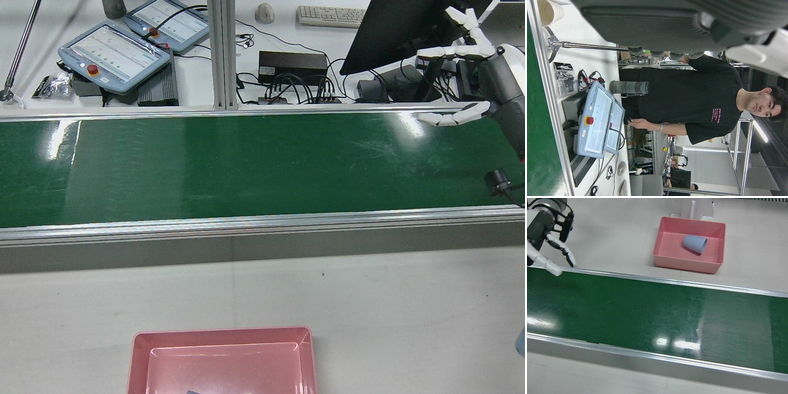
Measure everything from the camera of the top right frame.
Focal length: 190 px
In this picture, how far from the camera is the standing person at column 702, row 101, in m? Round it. Approximately 1.09 m
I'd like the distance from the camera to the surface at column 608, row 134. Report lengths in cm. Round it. Approximately 95 cm
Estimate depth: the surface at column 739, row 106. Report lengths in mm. Approximately 1083 mm
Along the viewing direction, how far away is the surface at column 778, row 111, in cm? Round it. Approximately 101 cm
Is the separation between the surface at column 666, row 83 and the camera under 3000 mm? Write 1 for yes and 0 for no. 1
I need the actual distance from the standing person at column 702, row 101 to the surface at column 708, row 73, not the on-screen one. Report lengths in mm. Approximately 173 mm
